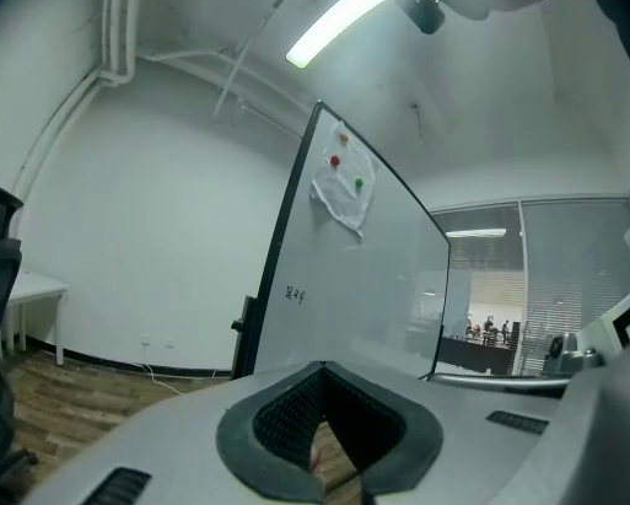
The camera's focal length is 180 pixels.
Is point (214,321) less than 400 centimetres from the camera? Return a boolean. true
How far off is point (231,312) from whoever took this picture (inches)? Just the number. 76.3
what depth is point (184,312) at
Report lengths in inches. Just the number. 64.5
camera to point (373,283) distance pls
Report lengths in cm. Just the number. 55.4
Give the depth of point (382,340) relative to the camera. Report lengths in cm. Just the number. 57.6
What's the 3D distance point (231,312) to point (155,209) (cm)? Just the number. 133.5
